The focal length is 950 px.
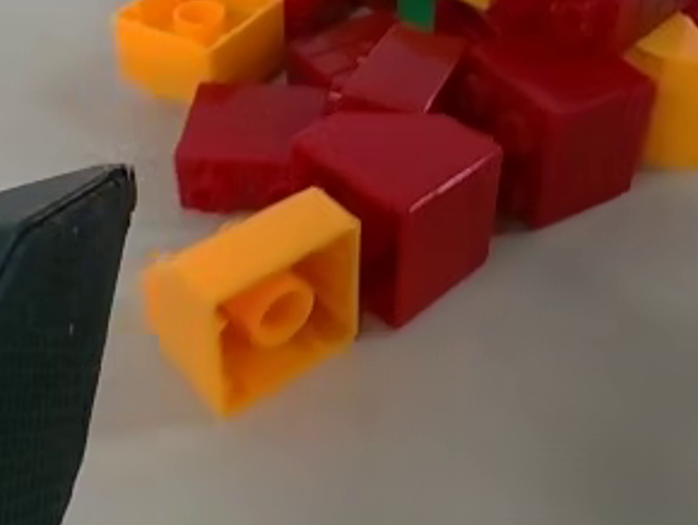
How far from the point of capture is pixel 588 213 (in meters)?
0.21

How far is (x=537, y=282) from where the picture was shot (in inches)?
7.63

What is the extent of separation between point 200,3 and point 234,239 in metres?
0.09

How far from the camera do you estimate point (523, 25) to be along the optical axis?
0.20m

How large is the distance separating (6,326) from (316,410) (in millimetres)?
103

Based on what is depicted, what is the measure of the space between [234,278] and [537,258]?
0.251 feet

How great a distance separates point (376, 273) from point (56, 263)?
0.10m

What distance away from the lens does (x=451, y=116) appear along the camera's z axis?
201 mm

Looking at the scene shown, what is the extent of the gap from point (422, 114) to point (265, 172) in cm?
3.3

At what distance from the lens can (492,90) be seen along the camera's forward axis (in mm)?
192

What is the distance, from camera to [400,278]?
6.68 inches

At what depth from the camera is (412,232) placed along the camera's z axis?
0.537 ft

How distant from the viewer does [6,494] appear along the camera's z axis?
0.237 ft

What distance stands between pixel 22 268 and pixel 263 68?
16.0 cm

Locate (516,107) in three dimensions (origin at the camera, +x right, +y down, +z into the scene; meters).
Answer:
(0.033, -0.031, 0.187)

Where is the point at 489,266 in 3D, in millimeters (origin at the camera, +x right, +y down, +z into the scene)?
(29, 0, 196)

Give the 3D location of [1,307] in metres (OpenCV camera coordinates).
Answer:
(-0.025, 0.003, 0.070)

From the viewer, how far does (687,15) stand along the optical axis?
8.74 inches
